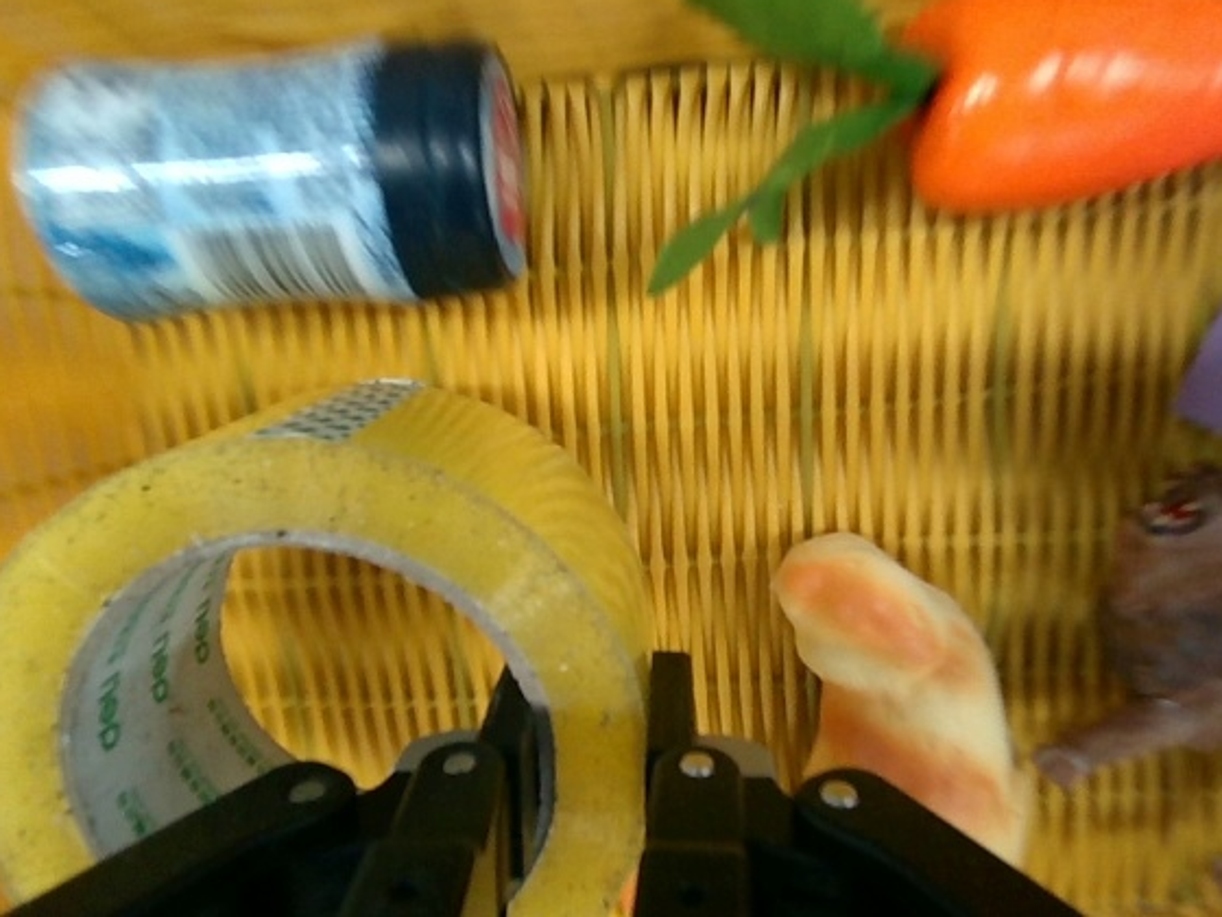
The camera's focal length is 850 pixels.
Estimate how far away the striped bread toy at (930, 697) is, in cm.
18.5
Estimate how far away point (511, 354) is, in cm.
19.3
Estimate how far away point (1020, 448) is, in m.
0.193
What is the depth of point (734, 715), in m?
0.210
